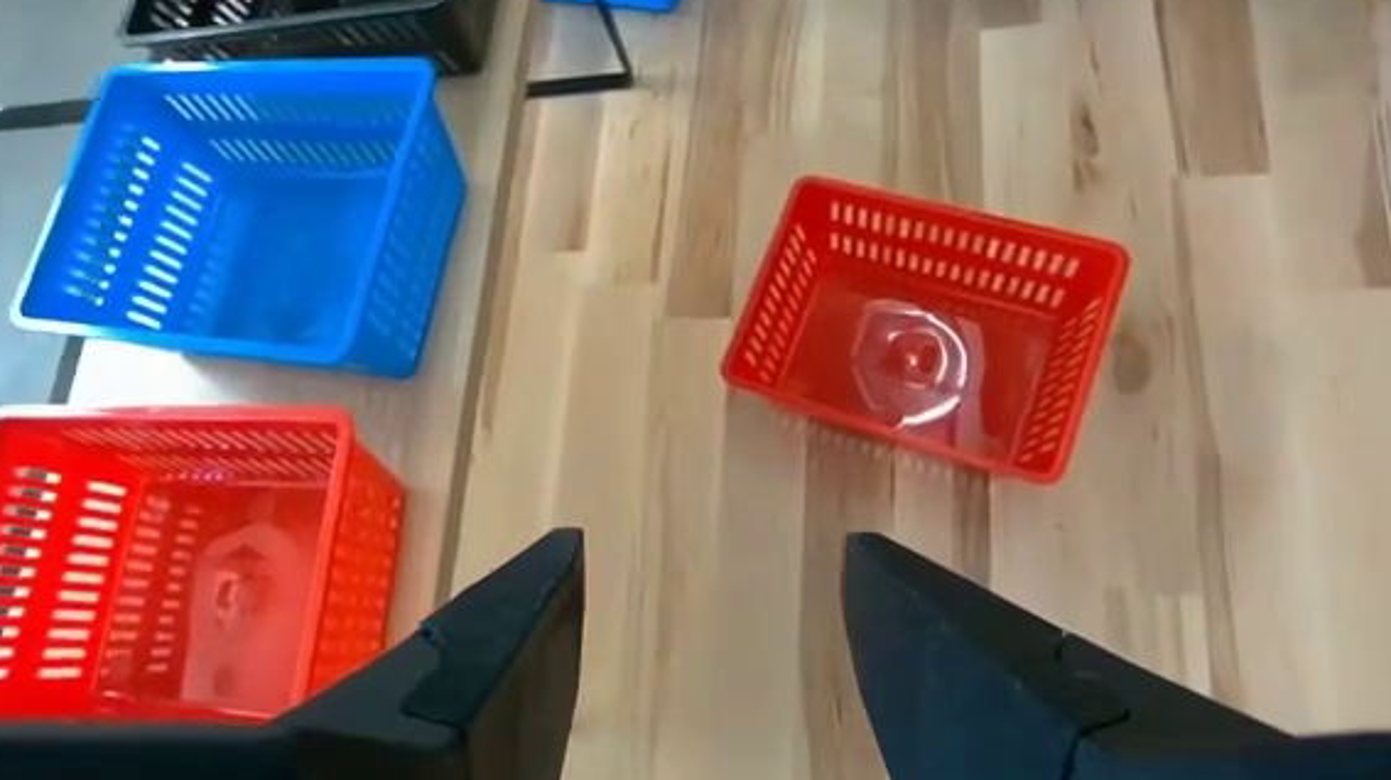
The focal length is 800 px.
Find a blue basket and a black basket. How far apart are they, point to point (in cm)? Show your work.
Blue basket: pixel (253, 217), depth ≈ 35.7 cm
Black basket: pixel (199, 20), depth ≈ 35.4 cm
Gap across the image ≈ 9.1 cm
Depth gap = 35.7 − 35.4 = 0.3 cm
Straight-line distance = √(gap across the image² + depth gap²) = √(9.1² + 0.3²) = 9.1 cm
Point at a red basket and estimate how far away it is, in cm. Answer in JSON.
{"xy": [168, 582], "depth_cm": 31.6}
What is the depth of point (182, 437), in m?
0.282
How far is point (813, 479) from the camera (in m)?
0.411
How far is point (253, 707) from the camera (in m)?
0.297
